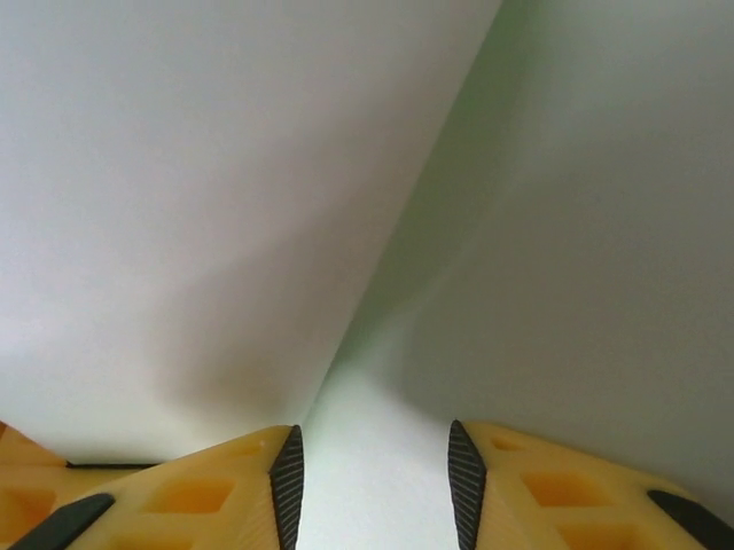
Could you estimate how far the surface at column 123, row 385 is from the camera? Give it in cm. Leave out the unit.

8.5

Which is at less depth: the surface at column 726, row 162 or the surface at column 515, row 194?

surface at column 726, row 162

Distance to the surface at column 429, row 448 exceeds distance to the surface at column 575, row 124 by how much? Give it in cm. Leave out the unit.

2.9

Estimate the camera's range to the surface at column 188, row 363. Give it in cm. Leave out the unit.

8.9

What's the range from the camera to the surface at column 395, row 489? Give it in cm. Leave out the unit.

11.8

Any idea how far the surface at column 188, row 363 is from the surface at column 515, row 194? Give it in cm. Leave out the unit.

7.2

